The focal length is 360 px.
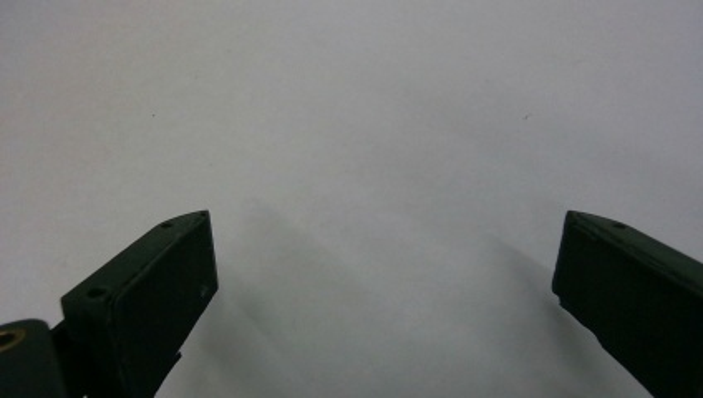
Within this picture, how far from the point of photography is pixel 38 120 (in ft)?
0.465

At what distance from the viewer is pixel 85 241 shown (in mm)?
116

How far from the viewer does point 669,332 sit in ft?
0.197

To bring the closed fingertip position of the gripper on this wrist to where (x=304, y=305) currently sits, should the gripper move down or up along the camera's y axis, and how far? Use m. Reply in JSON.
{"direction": "down", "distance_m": 0.025}

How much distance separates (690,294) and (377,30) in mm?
143

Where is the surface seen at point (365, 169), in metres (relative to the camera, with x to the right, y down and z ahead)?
(0.005, -0.010, 0.126)

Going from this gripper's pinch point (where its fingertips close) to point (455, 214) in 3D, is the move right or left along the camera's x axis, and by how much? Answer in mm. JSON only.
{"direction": "right", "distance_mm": 25}

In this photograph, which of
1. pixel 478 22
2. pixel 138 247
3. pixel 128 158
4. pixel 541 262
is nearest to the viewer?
pixel 138 247

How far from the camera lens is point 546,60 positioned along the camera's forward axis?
0.486 ft

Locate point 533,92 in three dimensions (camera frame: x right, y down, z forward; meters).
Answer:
(0.071, -0.042, 0.140)

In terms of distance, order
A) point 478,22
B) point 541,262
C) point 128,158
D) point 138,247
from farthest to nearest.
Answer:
1. point 478,22
2. point 128,158
3. point 541,262
4. point 138,247

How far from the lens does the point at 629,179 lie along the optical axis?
0.395ft

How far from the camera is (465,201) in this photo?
0.389ft

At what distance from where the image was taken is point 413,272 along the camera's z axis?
4.25 inches

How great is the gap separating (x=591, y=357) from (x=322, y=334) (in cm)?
7.2

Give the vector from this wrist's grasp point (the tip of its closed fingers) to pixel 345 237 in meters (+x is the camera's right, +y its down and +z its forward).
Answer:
(-0.010, 0.006, 0.002)

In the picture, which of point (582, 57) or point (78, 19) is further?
point (78, 19)

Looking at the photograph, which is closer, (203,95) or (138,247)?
(138,247)

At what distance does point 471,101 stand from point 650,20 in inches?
3.78

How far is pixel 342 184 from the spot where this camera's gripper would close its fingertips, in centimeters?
1.9

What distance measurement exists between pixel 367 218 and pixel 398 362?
44mm

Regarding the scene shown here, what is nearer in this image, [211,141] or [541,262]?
[541,262]

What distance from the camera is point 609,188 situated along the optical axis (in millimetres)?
119

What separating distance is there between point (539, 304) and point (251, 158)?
0.341 ft

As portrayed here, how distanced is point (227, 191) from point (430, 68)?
0.094 meters

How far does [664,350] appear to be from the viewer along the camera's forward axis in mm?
61

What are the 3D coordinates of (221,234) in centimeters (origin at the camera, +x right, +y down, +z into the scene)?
(-4.2, 1.2, 11.6)
